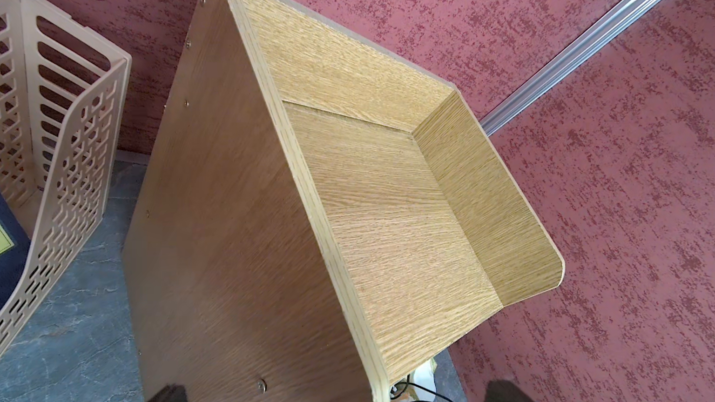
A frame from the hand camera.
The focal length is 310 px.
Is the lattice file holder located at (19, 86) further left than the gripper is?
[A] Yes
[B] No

A

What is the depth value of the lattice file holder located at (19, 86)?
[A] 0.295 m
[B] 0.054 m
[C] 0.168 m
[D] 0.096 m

A

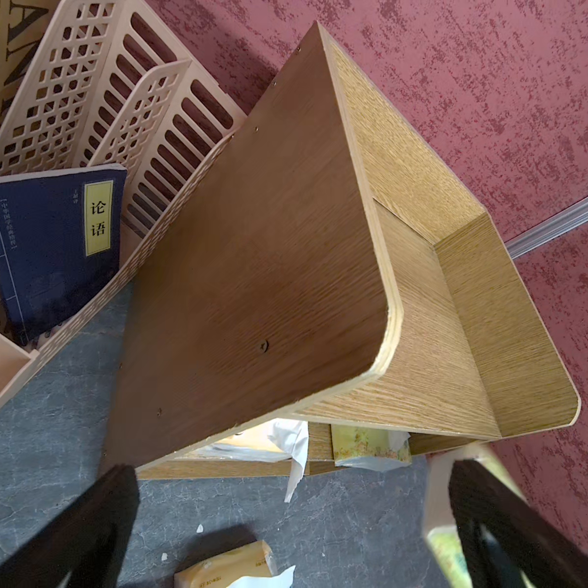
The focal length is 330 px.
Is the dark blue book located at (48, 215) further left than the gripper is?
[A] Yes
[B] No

A

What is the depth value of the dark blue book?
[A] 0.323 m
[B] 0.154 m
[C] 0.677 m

A

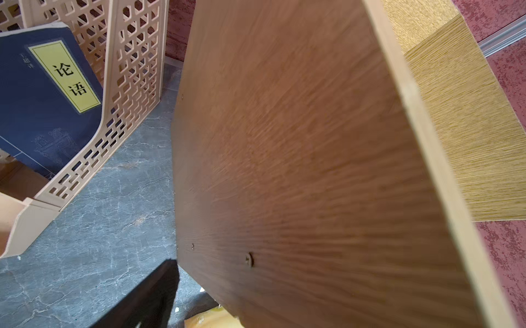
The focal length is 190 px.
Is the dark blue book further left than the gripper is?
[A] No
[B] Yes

B

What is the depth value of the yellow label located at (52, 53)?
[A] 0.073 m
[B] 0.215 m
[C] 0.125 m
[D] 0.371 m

B

